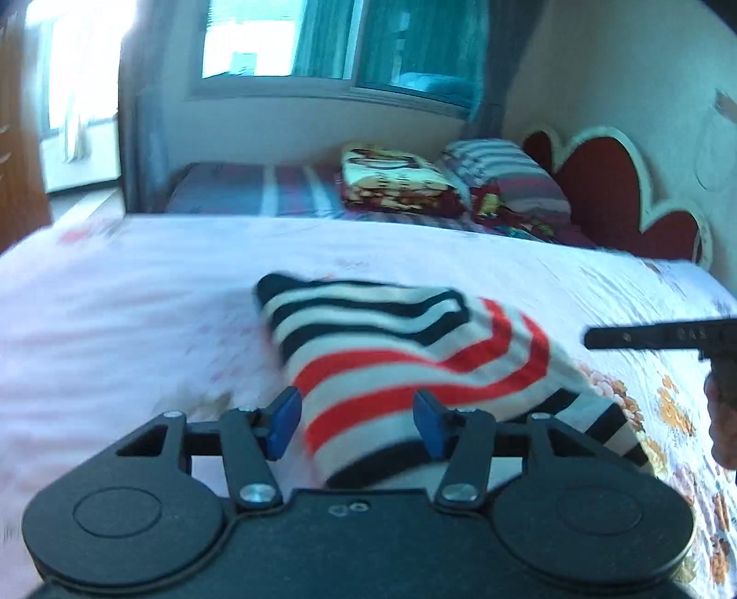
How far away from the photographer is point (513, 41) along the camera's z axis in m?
1.337

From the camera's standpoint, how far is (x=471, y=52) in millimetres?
1535

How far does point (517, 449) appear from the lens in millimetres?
88

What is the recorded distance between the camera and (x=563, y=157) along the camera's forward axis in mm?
1513

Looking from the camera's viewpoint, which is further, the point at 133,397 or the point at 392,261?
the point at 392,261

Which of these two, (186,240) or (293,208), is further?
(293,208)

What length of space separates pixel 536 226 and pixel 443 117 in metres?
0.854

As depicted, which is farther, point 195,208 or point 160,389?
point 195,208

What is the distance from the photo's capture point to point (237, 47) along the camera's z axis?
1.324m

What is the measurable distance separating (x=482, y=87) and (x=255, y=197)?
4.603 ft

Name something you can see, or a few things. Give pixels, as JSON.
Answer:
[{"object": "folded striped sweater", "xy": [415, 364]}]

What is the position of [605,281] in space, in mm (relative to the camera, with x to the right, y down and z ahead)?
(464, -61, 522)

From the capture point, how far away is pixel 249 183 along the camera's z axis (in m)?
1.353

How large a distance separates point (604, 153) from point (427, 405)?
6.001 ft

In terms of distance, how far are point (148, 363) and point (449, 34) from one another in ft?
7.492

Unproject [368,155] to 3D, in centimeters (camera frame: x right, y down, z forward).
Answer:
(3.8, -73.4, 146.9)

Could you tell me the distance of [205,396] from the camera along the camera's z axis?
230 mm

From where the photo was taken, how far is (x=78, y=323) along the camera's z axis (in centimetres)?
24.8
